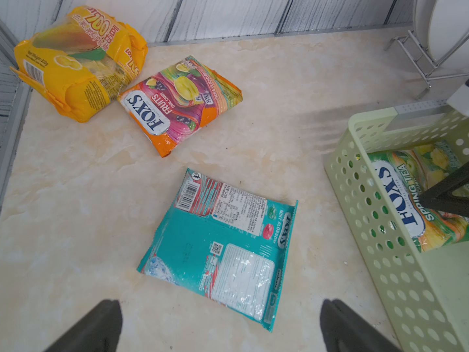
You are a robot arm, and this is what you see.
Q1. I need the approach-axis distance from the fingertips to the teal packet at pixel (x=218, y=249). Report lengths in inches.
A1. 5.1 in more.

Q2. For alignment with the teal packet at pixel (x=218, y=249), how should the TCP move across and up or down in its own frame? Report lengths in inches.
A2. Aligning the claw with the teal packet at pixel (x=218, y=249) in gripper coordinates takes 0.2 in to the right and 3.6 in down.

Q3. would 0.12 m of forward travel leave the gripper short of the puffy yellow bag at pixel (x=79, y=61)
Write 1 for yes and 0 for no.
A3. 1

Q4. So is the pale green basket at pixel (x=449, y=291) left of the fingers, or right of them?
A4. Hmm, right.

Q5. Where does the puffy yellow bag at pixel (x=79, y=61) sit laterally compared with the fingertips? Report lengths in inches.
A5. 7.7 in to the left.

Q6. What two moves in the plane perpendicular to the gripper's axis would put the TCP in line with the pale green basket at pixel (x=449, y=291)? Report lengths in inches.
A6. Move the gripper 10.4 in to the right and 4.9 in down.

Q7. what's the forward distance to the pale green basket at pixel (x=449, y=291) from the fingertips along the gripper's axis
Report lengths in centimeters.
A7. Roughly 10.3 cm.

